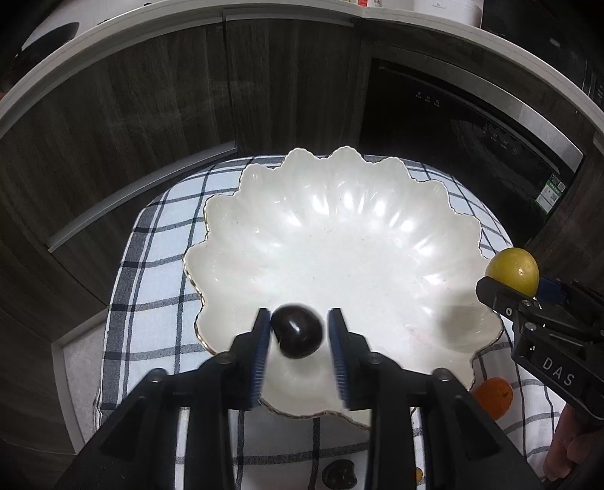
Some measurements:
Input: Someone sees this photo reflected in a mirror. Which half, left or right, should they look at to find the part of the checked cloth seen at (154, 307)?
Output: right
Input: Of two statements, 'the checked cloth seen at (154, 307) is left of the centre' and 'the checked cloth seen at (154, 307) is right of the centre', which is true, the first or the second?
Output: the first
